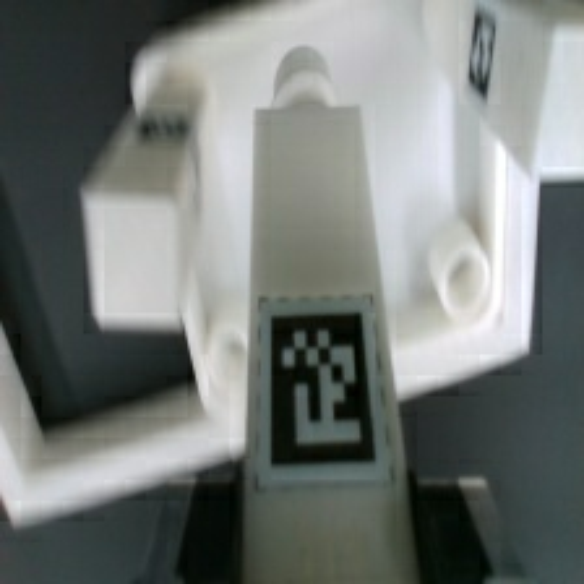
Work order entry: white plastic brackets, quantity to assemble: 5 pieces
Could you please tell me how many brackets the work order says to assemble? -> The work order says to assemble 5 pieces.
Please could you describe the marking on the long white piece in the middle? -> A blocky black-and-white pixel pattern
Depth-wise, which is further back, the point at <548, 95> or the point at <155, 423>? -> The point at <155, 423>.
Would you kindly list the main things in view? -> There are several white parts, some with black-and-white printed markers, over a dark grey surface.
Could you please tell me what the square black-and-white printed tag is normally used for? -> Visual tracking or identification
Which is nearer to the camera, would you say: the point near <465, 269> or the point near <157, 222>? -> The point near <157, 222>.
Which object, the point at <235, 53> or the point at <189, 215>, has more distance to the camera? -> The point at <235, 53>.
